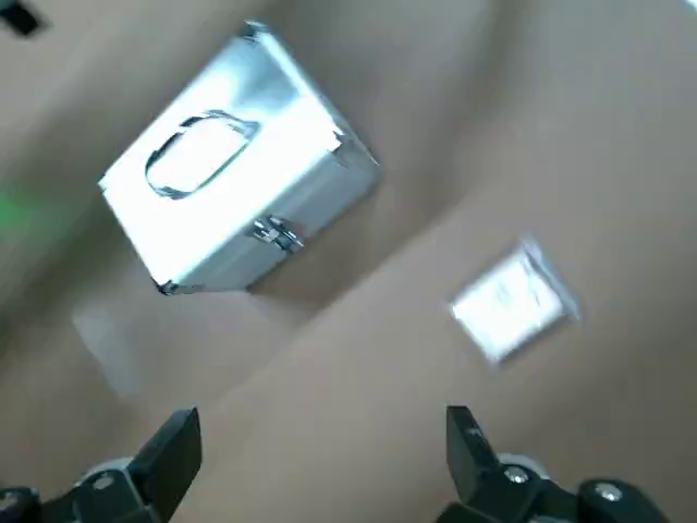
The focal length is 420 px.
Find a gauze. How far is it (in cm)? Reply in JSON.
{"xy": [514, 300], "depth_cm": 45.9}
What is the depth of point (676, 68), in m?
0.425
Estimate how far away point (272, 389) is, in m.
0.557
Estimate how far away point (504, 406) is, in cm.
46.9
